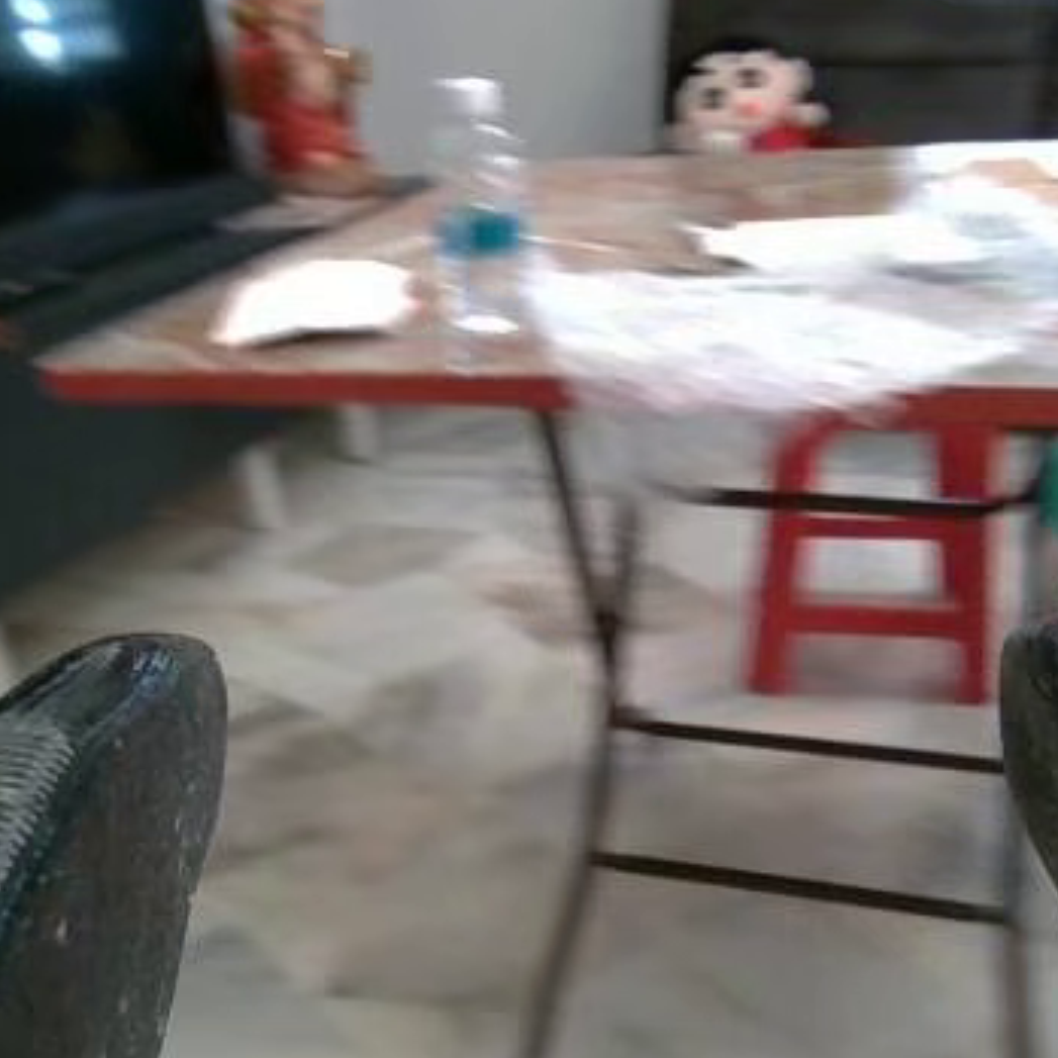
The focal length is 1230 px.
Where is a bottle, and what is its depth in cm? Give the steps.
Pixel: (480, 159)
Endpoints: (441, 207), (525, 207)
Size in pixels = 525 − 441 = 84 px
Actual size ≈ 4.9 cm
Distance = focal length × actual size / size in pixels = 1230 × 4.9 / 84 = 71.8 cm
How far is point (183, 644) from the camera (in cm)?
9.7
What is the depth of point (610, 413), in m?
0.60
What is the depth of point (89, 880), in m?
0.07
